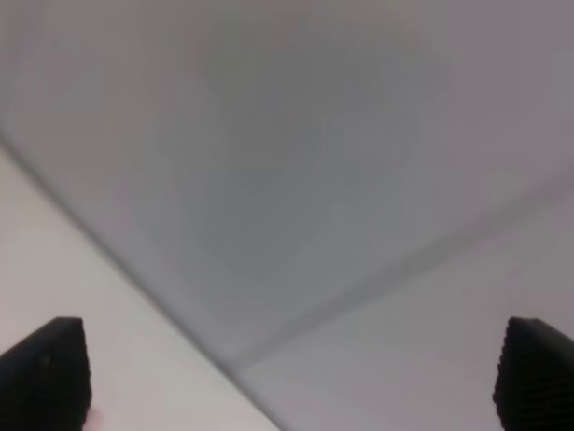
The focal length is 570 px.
From the camera's viewpoint, the farther of the spot at pixel [539, 74] and the spot at pixel [231, 100] is the spot at pixel [231, 100].
The spot at pixel [373, 286] appears at a camera distance of forty-eight centimetres.
Measured in 3D, the distance from the spot at pixel [373, 286] to the spot at pixel [180, 400] is twenty-six centimetres.
Looking at the spot at pixel [520, 236] and the spot at pixel [228, 236], the camera sits closer to the spot at pixel [520, 236].
Of the two, the spot at pixel [180, 400] and the spot at pixel [567, 130], the farther is the spot at pixel [180, 400].
The actual distance between the spot at pixel [539, 74] and the spot at pixel [567, 130] is close to four centimetres.
